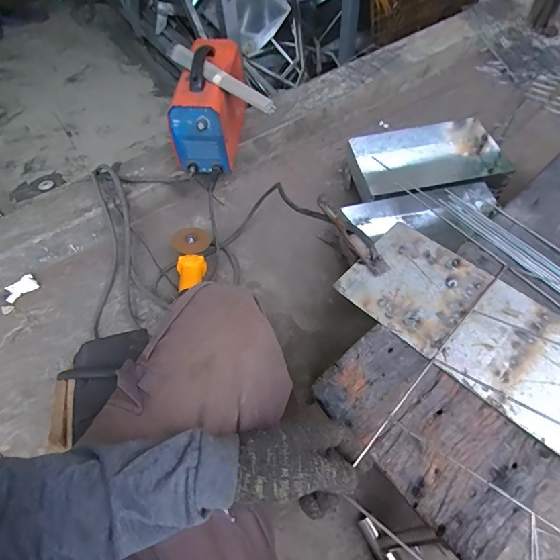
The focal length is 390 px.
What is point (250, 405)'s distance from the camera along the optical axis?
416 mm

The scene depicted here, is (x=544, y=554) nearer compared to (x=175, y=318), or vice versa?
(x=175, y=318)

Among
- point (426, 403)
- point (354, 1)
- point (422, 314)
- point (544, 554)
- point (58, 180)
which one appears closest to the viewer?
point (426, 403)

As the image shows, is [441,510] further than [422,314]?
No

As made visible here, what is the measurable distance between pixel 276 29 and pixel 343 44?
13.19 inches

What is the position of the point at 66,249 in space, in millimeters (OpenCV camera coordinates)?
(-583, -84, 1061)

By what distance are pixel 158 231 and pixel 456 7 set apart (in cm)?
149.1

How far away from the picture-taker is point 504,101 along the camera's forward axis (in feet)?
4.230

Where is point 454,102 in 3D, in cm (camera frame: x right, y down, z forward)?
(58.7, -59.8, 130.7)

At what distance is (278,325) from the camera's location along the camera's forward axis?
0.954 metres

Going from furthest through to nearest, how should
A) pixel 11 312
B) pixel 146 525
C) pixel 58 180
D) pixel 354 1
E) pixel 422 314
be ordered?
pixel 58 180 > pixel 354 1 > pixel 11 312 > pixel 422 314 > pixel 146 525

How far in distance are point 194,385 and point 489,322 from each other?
37.8cm

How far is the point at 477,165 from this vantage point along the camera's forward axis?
109.0 centimetres

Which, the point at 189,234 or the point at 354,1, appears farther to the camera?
the point at 354,1

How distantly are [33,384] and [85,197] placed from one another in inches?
19.71

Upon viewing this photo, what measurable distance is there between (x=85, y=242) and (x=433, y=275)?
925 millimetres

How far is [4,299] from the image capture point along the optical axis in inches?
40.06

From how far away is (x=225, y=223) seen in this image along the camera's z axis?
3.626 feet

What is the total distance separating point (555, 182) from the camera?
0.611m

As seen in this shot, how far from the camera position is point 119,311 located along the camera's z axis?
1019mm

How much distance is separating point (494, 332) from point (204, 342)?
0.364 metres

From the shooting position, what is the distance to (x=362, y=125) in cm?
134.5

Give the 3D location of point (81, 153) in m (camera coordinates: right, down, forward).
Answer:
(-0.912, -0.582, 1.783)
